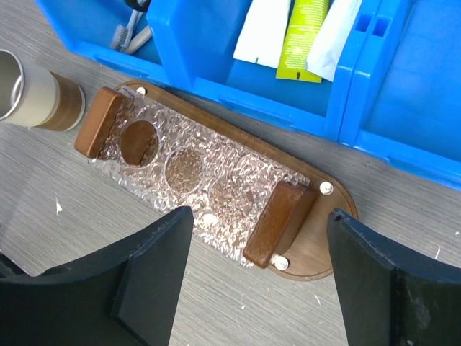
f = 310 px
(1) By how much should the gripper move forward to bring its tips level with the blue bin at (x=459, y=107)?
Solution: Around 137 mm forward.
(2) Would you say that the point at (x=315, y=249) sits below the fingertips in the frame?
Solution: Yes.
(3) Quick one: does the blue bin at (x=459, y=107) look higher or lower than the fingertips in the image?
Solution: In the image, the blue bin at (x=459, y=107) appears higher than the fingertips.
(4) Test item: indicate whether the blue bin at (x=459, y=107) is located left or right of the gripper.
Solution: It's right for the blue bin at (x=459, y=107).
